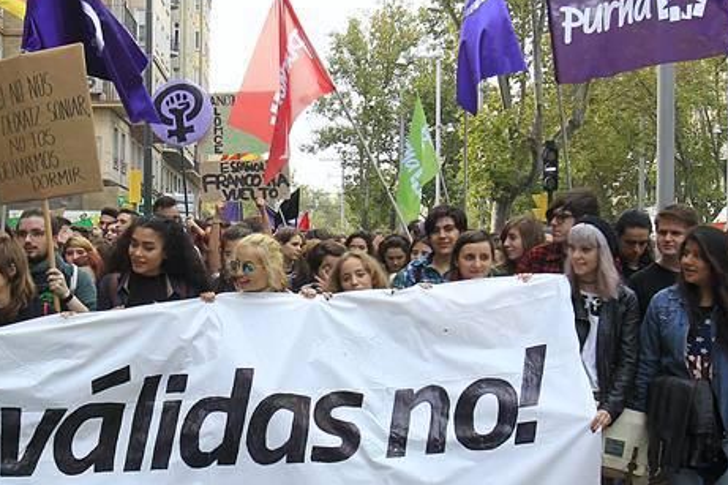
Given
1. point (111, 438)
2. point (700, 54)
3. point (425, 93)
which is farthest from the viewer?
point (425, 93)

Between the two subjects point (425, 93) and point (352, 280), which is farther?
point (425, 93)

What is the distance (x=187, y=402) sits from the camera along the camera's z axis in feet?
15.5

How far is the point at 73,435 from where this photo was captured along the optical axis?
4.57 m

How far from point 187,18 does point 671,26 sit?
6533 cm

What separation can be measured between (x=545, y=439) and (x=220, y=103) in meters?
24.6

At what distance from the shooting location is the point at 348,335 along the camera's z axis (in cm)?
502

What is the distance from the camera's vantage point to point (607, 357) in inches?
211

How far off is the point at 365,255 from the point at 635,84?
33.9 meters

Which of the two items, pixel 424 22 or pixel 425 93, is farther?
pixel 425 93

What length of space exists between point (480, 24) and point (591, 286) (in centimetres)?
507

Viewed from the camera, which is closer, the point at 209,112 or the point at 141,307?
the point at 141,307

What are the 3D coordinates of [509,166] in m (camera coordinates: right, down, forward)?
(3.15, -1.66, 23.58)

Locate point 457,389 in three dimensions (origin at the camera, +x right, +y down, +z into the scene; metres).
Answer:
(0.44, 0.70, 5.04)

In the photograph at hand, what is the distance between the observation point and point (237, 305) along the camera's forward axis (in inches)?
194

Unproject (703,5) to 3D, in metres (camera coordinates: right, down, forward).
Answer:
(2.53, -1.78, 8.28)

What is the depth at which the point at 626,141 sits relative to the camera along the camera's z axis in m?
45.8

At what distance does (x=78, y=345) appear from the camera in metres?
4.65

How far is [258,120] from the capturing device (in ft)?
35.1

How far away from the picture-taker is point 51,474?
449cm

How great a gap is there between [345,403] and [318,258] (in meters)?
2.49

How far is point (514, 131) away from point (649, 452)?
59.1 ft

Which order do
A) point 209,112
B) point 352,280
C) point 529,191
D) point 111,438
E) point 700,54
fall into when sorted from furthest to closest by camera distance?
point 529,191
point 209,112
point 700,54
point 352,280
point 111,438
